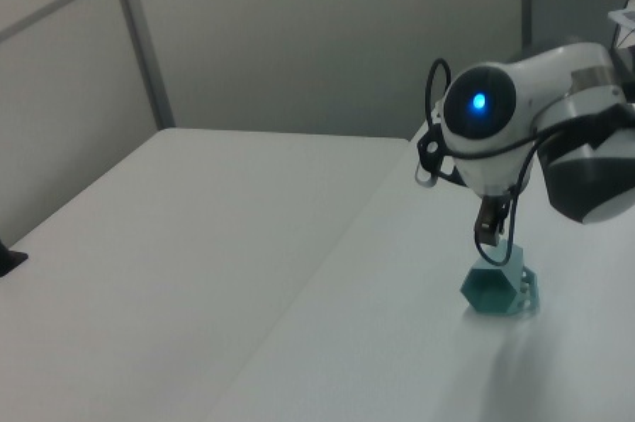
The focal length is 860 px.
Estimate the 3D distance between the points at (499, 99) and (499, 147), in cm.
4.6
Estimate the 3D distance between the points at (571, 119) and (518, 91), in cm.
6.1
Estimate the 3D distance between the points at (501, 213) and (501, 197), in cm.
7.4
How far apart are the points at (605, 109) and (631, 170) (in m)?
0.065
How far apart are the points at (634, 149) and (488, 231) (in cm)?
26.4
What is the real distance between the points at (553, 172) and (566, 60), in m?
0.105
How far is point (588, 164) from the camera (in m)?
0.808
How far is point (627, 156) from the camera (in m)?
0.806
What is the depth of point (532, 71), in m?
0.814
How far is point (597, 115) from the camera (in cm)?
81.3
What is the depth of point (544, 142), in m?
0.839
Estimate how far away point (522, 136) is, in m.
0.837
